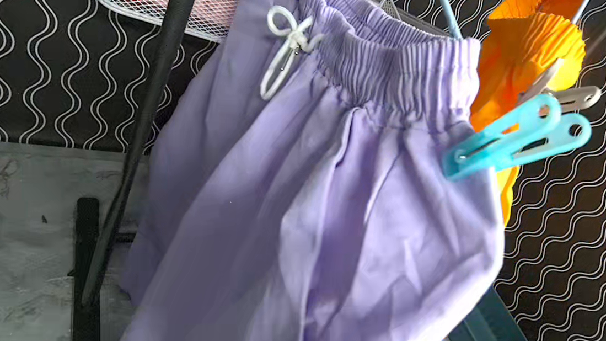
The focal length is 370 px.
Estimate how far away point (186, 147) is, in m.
0.35
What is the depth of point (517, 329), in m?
0.80
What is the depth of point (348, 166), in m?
0.23
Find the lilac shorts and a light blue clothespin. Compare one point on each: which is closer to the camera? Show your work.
Lilac shorts: at (281, 168), depth ≈ 25.1 cm
Light blue clothespin: at (494, 149), depth ≈ 19.9 cm
Depths: 19.9 < 25.1
Closer: light blue clothespin
